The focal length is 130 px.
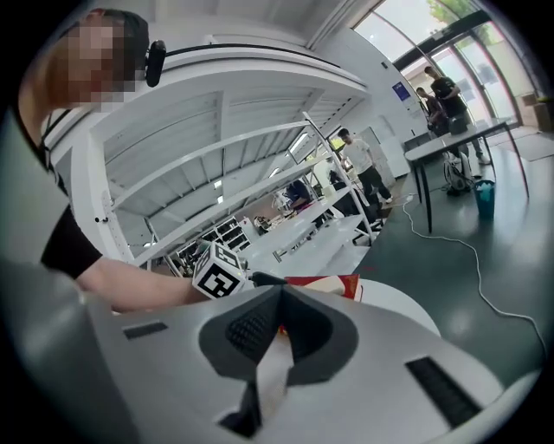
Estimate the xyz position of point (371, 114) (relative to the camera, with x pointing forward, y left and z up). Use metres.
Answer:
(2.641, -2.510, 2.963)

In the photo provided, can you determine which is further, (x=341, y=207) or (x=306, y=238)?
(x=341, y=207)

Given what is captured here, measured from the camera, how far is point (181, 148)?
5.356 feet

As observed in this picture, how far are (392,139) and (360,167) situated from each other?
1.832 metres

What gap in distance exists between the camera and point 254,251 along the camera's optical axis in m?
1.040

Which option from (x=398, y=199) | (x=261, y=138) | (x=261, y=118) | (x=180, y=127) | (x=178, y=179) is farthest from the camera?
(x=261, y=118)

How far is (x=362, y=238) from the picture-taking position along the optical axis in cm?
200.2

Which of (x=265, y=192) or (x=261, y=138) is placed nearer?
(x=261, y=138)

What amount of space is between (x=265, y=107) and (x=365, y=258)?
2.790 metres

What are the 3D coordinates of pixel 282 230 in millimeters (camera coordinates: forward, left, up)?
(1182, -2, -91)

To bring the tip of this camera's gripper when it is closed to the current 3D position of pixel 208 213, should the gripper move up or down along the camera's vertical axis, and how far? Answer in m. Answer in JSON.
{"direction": "up", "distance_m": 0.094}

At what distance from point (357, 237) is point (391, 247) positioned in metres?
0.955

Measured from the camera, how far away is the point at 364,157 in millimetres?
2055

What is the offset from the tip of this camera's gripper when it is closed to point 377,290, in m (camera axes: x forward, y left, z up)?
(0.148, -0.240, -0.119)

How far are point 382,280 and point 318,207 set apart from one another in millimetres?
865

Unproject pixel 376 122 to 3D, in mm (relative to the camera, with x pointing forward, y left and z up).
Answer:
(2653, -2632, 2718)

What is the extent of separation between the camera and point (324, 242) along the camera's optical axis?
1.346 m

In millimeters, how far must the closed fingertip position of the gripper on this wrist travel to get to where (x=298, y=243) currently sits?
1556

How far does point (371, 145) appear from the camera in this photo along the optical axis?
2.987 meters

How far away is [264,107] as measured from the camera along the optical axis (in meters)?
1.903

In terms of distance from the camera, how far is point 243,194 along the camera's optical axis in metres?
0.859

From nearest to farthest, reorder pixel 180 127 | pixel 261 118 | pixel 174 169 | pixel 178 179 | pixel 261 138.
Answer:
pixel 174 169, pixel 178 179, pixel 261 138, pixel 180 127, pixel 261 118

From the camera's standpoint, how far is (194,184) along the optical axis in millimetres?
1126

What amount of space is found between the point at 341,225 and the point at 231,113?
2.291 m

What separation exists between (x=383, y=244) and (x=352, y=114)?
4.055 metres

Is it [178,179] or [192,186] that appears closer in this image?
[178,179]

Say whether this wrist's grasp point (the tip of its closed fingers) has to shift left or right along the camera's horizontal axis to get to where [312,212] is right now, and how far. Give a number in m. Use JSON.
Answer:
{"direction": "right", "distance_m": 0.279}
